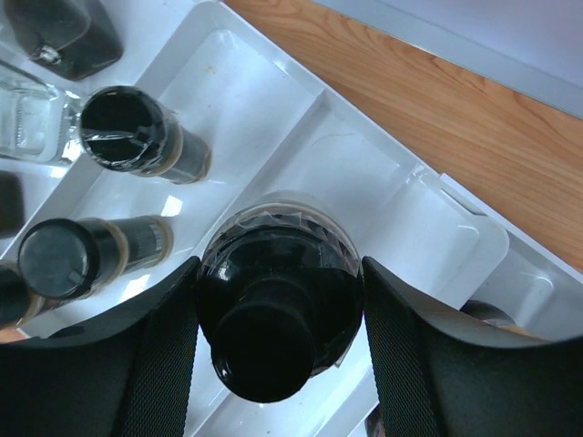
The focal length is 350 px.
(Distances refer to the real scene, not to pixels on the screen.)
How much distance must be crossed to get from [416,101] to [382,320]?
0.205m

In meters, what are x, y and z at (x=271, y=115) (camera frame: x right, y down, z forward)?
(-0.012, -0.077, 0.266)

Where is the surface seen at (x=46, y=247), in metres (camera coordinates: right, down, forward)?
(-0.117, 0.015, 0.169)

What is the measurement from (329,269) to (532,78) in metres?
0.269

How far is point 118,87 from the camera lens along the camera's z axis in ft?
0.544

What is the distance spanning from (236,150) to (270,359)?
0.205m

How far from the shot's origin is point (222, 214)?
0.267 m

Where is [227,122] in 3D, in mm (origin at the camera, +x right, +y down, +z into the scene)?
(-46, -72, 268)

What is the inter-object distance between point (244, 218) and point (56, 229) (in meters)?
0.107

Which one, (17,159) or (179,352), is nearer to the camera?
(179,352)

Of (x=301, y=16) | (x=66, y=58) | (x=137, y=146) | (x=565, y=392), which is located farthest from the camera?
(x=301, y=16)

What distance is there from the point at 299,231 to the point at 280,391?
0.155 ft

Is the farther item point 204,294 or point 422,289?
point 422,289

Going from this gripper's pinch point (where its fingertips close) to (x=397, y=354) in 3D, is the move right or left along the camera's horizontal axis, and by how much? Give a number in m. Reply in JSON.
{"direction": "right", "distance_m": 0.031}

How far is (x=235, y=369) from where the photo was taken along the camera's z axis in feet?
0.282

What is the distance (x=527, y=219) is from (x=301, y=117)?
186 mm

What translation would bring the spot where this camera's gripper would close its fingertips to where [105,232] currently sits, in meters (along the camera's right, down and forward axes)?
(-0.096, -0.012, 0.038)

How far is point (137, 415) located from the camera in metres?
0.076

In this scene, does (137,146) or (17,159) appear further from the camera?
(17,159)

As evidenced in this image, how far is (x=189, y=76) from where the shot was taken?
268mm

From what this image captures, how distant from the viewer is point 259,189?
0.875ft

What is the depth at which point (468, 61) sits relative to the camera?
10.67 inches

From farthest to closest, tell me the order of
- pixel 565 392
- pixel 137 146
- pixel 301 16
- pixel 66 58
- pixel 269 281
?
pixel 301 16
pixel 66 58
pixel 137 146
pixel 269 281
pixel 565 392

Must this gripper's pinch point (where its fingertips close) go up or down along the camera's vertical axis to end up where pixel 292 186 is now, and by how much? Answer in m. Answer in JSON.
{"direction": "up", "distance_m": 0.043}

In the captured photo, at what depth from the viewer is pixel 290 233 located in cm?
11.2

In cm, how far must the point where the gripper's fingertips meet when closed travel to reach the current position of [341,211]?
12.5

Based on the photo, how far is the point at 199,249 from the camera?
27.1cm
